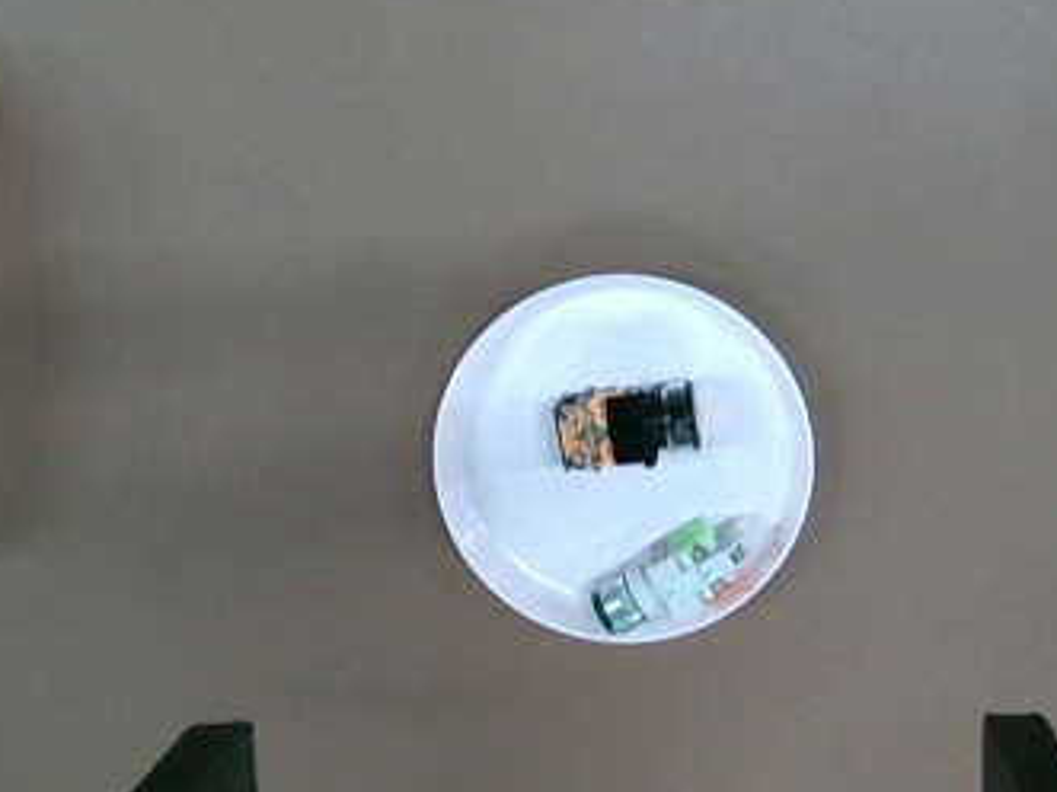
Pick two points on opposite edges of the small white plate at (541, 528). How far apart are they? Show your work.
Physical size ≈ 18.4 cm
Edge pixels: (435, 459), (812, 459)
Size in the image = 812 - 435 = 377 px
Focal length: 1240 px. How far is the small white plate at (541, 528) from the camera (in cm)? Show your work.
Distance = focal length * physical size / size in the image = 1240 * 18.4 / 377 = 60.5 cm
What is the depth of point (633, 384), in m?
0.61
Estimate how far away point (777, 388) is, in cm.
60.3
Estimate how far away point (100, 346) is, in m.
0.61
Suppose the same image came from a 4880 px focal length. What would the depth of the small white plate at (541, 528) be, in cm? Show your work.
Distance = focal length * physical size / size in the image = 4880 * 18.4 / 377 = 238.2 cm
